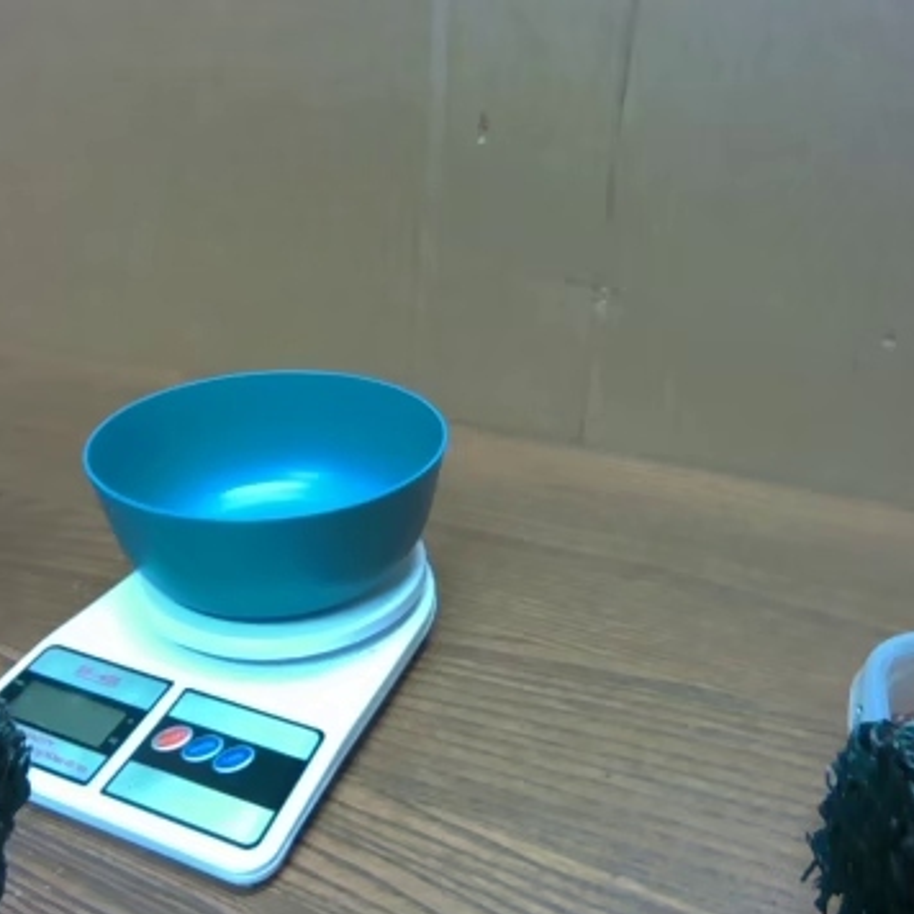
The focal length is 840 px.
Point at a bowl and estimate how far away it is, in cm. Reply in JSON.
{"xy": [263, 471], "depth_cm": 47.5}
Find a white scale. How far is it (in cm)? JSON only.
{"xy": [193, 715], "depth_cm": 34.1}
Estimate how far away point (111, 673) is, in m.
0.362
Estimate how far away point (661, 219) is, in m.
0.572
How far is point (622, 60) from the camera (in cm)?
54.4
